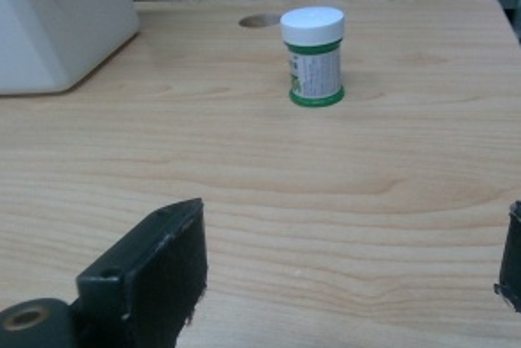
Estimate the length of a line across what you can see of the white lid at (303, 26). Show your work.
True size ≈ 3.7 cm
Opposite edges: (282, 26), (343, 26)
Apparent size = 343 - 282 = 61 px
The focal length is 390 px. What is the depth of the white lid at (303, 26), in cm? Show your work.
Distance = focal length * true size / apparent size = 390 * 3.7 / 61 = 23.7 cm
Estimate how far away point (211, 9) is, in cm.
46.3
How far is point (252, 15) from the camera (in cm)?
43.8
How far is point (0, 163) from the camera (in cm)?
24.0
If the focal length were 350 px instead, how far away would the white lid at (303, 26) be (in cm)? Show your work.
Distance = focal length * true size / apparent size = 350 * 3.7 / 61 = 21.2 cm
